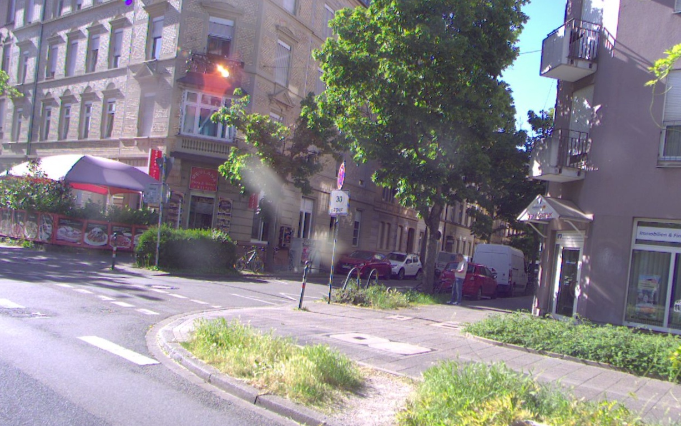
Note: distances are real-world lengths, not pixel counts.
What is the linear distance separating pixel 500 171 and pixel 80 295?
2948 centimetres

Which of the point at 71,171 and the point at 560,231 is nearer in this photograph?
the point at 560,231

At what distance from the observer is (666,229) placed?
41.5 feet

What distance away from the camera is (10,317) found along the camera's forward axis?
25.9ft

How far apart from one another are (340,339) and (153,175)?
64.8 ft

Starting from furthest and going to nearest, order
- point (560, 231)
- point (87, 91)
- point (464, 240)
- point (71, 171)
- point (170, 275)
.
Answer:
1. point (464, 240)
2. point (87, 91)
3. point (71, 171)
4. point (170, 275)
5. point (560, 231)

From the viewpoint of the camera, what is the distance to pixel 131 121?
2837 centimetres

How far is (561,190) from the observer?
15414mm

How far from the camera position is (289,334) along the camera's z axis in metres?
8.24

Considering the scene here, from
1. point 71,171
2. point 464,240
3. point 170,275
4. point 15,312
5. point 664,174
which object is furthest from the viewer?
point 464,240

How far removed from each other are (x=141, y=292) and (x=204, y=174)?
14.8 meters

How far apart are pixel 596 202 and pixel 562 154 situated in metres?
2.35

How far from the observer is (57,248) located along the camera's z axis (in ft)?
64.7

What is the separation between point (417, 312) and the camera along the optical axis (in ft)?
44.3

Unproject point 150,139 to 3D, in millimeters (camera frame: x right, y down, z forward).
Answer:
(-8839, -3277, 26988)

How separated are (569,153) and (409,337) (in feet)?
29.6

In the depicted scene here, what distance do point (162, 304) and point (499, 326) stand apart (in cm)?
643

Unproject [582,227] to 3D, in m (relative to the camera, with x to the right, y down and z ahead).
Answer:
(6.48, 0.36, 14.16)

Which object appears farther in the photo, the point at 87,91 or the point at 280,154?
the point at 87,91

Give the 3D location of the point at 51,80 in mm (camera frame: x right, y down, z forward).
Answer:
(-16848, -7405, 34620)

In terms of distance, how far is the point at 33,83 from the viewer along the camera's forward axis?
36163 millimetres

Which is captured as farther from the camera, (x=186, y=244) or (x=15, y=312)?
(x=186, y=244)

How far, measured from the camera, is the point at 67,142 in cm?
3267
